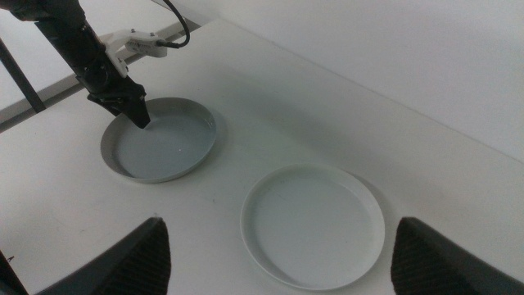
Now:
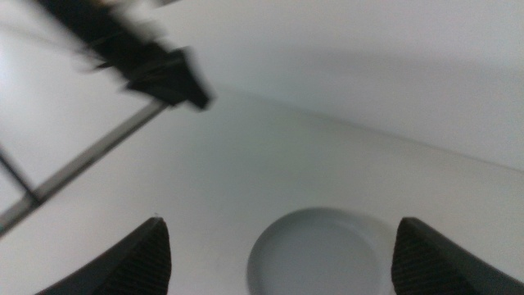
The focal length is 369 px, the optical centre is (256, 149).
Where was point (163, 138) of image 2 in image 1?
[173, 69]
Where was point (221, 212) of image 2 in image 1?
[222, 154]
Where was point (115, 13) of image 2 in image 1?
moved
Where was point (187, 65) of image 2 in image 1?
moved
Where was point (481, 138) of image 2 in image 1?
[498, 125]
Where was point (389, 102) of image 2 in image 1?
[413, 72]
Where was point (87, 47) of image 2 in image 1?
moved
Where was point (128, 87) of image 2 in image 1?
moved
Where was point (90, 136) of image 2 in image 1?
hidden
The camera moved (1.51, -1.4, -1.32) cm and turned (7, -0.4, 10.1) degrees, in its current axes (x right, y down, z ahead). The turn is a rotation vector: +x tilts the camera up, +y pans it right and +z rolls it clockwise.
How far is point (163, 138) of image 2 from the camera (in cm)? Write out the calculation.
Match in image 1: (173, 69)
Lens distortion: small
Corrected for the turn = (173, 69) rotated by (-7, 0.4, -10.1) degrees = (168, 130)
Parallax in y = 130 - 138 = -8 px, too small to triangulate
Depth ≈ 77.8 cm
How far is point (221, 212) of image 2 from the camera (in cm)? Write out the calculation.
Match in image 1: (222, 154)
Lens distortion: small
Corrected for the turn = (222, 154) rotated by (-7, 0.4, -10.1) degrees = (230, 205)
Parallax in x = 230 - 221 = 9 px, too small to triangulate
Depth ≈ 59.6 cm
